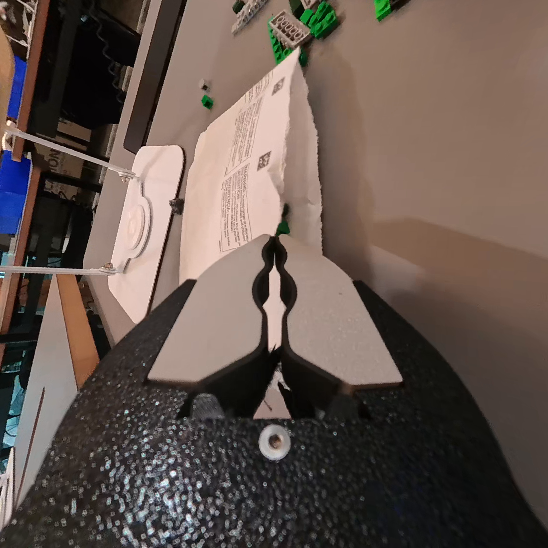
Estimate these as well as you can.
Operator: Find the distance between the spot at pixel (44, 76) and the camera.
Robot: ~1147 millimetres.
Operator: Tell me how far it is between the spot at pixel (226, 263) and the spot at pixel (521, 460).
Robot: ~129 millimetres.
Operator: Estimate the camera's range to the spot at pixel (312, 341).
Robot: ~75 millimetres.
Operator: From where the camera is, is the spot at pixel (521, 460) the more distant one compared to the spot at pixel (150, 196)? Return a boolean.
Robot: False
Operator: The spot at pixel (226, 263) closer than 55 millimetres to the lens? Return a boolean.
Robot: False
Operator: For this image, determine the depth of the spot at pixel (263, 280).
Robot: ~104 millimetres.
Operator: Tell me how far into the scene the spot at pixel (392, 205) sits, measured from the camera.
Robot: ~138 millimetres.
